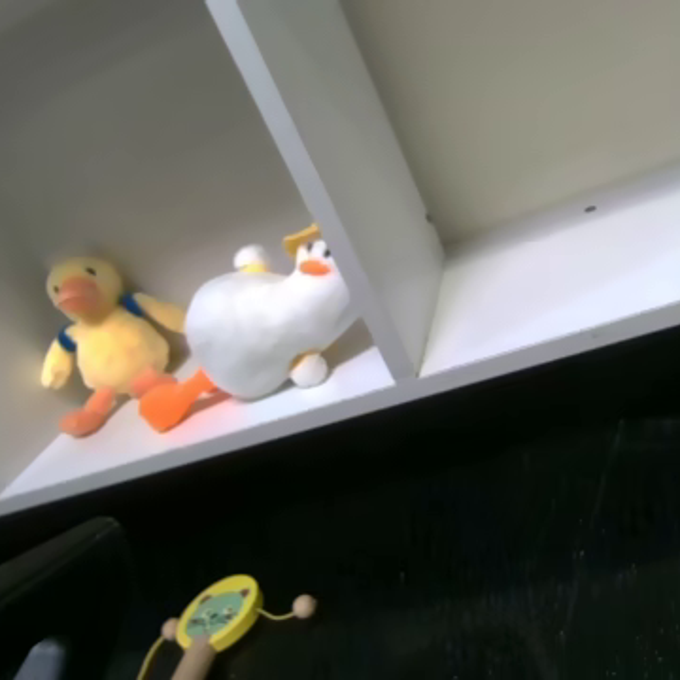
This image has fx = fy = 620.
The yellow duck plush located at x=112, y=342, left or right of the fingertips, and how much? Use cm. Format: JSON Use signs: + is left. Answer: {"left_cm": 23.4}
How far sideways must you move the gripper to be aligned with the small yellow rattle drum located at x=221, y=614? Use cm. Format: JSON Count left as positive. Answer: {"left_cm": 11.6}
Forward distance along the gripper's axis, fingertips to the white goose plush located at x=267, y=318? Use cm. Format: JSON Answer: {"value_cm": 23.9}
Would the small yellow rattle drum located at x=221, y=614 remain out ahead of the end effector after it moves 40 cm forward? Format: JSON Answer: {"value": false}
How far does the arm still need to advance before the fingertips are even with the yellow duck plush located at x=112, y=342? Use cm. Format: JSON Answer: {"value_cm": 32.1}
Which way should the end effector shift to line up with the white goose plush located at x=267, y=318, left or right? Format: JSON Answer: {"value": "left"}
